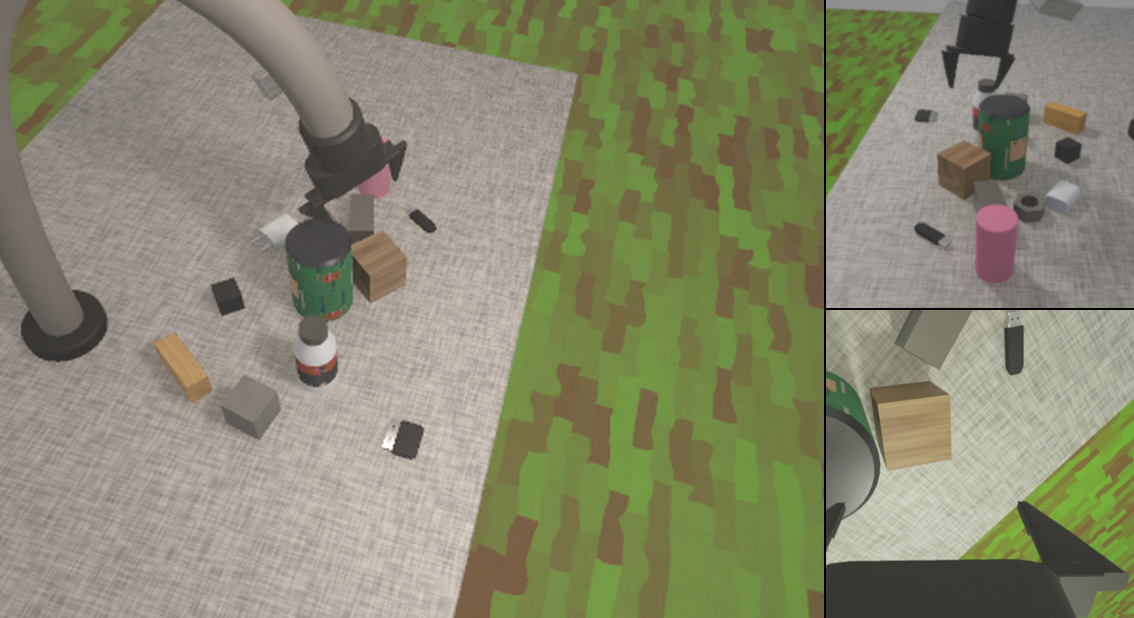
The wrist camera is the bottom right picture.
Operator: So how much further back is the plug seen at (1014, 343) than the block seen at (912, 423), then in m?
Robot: 0.056 m
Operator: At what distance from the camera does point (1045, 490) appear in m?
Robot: 1.730 m
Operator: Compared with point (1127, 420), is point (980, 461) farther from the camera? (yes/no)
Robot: No
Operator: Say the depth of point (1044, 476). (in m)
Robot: 0.373 m
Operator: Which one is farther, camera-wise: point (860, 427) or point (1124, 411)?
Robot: Point (1124, 411)
